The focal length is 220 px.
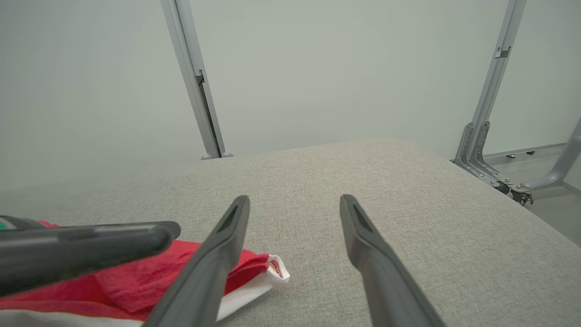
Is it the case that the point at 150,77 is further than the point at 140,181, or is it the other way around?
the point at 150,77

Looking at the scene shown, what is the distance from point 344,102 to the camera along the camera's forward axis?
0.774 metres

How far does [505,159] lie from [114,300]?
1.413 m

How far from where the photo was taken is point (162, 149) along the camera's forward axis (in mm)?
765

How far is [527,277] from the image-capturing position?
193mm

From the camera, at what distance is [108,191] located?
361 mm

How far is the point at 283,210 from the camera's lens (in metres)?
0.284

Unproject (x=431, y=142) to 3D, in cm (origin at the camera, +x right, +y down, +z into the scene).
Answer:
(57.8, -16.4, 91.0)

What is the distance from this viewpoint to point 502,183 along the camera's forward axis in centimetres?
83.2

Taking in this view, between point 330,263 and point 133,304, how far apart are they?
0.537ft

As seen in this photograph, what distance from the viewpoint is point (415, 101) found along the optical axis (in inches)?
31.90

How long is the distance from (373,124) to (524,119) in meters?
0.695

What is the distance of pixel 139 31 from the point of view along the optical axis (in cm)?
58.8

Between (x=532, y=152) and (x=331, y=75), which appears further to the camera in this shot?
(x=532, y=152)

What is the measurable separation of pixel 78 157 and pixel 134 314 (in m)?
0.848

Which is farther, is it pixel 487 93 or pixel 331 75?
pixel 487 93

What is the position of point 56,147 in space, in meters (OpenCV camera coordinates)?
(-0.774, -0.117, 0.707)
